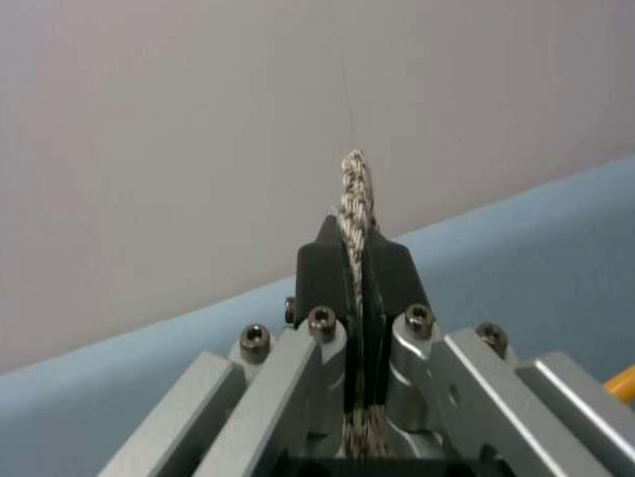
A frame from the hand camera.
How far apart are point (x=356, y=179) and point (x=384, y=213) in real space, point to point? I need it in mm. -> approx 576 mm
How far off is point (x=356, y=179) from whoever took this picture? I need it in mm. -> The camera is 140 mm from point (x=356, y=179).
Camera-to-point (x=551, y=343) range? I need it in mm. -> About 593 mm from the camera.
Estimate, in the real 3D scene, the distance from point (x=79, y=294) to point (x=551, y=343). I need it in mm. -> Close to 916 mm.
